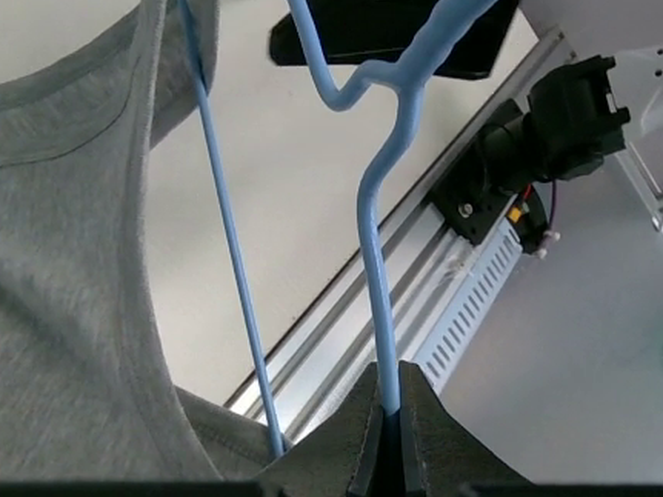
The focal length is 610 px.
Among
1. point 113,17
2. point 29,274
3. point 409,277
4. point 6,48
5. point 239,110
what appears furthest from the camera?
point 409,277

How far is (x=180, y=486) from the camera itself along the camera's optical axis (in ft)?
0.114

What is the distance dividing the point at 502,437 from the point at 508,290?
145mm

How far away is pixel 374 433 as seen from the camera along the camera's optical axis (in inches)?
3.79

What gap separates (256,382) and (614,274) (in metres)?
0.510

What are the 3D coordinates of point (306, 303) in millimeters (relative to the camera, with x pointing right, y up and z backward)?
(-17, -40, -438)

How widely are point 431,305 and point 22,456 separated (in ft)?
1.031

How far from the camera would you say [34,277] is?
13.17 inches

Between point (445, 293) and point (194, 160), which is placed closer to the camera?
point (194, 160)

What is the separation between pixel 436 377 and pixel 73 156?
1.006 ft

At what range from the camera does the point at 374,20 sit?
211 mm

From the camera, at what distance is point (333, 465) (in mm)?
81

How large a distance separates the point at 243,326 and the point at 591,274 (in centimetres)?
45.4

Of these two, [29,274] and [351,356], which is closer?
[29,274]

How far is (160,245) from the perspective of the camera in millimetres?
389

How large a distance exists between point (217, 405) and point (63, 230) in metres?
0.130

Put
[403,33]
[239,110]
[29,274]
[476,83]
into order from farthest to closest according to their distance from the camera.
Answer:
[476,83]
[239,110]
[29,274]
[403,33]

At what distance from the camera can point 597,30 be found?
77.1 centimetres

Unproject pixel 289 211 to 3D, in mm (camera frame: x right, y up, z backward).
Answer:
(-29, 26, -453)

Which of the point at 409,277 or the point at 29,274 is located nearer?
the point at 29,274

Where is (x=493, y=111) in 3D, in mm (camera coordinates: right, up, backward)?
(173, 146, -642)

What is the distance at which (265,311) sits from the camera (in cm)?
41.7

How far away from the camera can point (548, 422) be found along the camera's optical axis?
55.7 cm
